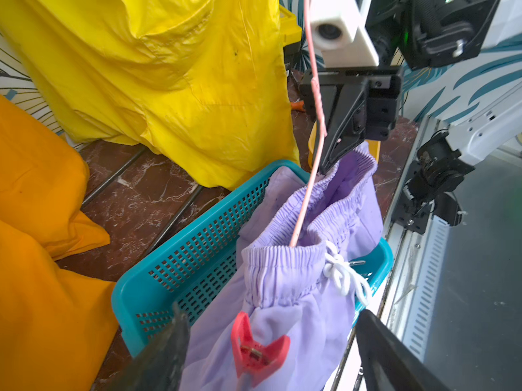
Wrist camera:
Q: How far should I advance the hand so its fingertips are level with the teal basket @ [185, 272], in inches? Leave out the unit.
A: 8.7
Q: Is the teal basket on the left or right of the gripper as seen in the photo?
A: left
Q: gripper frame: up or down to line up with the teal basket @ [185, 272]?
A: down
